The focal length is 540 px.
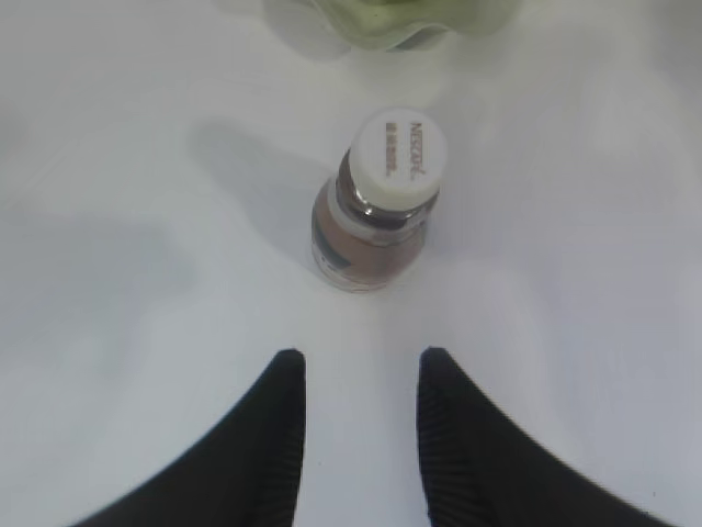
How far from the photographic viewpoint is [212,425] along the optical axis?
30.7 cm

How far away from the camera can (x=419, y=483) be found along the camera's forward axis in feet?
1.012

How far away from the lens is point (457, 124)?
0.355 metres

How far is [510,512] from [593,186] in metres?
0.328

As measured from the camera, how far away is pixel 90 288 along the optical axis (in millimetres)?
318

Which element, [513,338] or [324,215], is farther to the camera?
[513,338]

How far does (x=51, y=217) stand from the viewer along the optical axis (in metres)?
0.325

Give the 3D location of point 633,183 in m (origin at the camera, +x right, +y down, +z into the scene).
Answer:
(0.184, -0.040, 0.355)

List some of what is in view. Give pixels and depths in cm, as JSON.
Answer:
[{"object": "coffee bottle", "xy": [381, 199], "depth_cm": 17.8}]

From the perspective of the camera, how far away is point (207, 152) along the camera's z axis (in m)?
0.340

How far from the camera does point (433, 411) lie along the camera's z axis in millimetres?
100

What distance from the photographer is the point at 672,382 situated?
1.081 feet

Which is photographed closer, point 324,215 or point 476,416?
point 476,416

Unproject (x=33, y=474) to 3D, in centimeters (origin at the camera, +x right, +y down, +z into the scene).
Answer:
(-17.3, 12.5, 29.6)

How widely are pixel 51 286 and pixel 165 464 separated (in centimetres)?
12.2

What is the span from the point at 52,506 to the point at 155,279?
0.433 feet

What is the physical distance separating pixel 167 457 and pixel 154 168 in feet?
0.556

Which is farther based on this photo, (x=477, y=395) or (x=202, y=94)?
(x=202, y=94)
